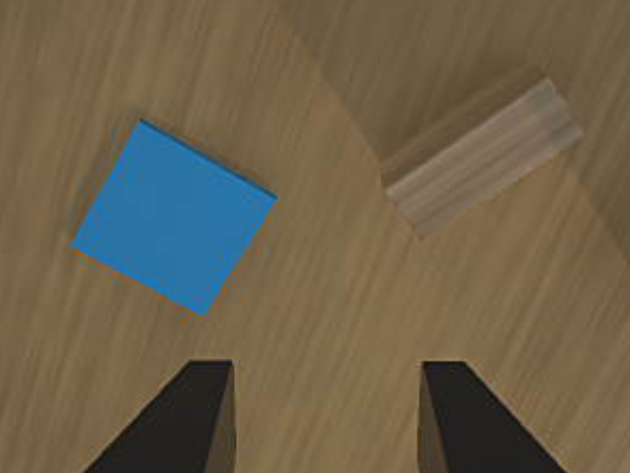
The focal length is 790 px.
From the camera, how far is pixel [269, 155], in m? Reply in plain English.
Somewhere near 0.304 meters.
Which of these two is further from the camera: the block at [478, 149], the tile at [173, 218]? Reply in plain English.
The tile lies farther out.
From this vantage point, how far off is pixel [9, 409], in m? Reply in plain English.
That's 0.355 meters.
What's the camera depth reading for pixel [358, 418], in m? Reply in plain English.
About 0.349 meters from the camera.
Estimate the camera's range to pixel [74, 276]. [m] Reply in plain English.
0.328 meters or so.
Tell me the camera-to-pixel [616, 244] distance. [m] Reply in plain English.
It's about 0.312 meters away.
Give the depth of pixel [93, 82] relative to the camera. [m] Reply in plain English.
About 0.296 meters.
